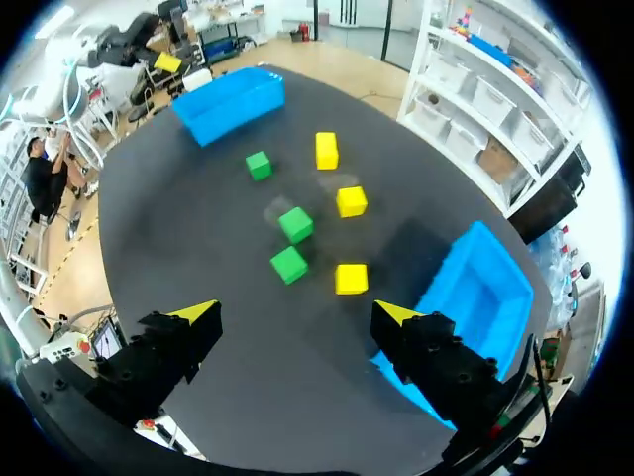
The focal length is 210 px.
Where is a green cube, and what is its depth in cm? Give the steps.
Location: (289, 265)
Endpoints: (278, 273), (301, 256)
Size in pixels = sqrt((301 - 278)^2 + (273 - 256)^2) = 29 px
True size: about 3.3 cm
Depth = focal length * true size / size in pixels = 210 * 3.3 / 29 = 23.9 cm
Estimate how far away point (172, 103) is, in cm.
35.4
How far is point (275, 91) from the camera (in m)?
0.373
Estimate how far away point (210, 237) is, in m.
0.285
